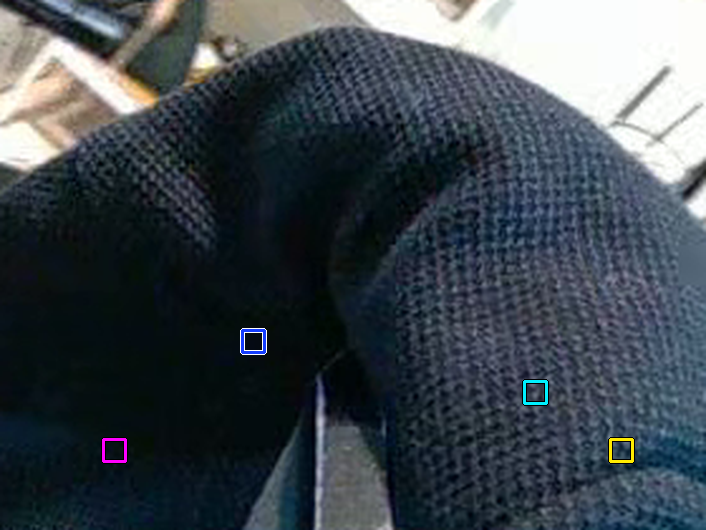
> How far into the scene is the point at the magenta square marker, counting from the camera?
112 millimetres
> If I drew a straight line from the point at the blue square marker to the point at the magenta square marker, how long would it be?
21 millimetres
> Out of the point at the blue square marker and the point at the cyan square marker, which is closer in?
the point at the cyan square marker
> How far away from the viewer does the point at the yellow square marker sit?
68 millimetres
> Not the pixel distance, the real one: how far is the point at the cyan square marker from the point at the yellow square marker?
7 millimetres
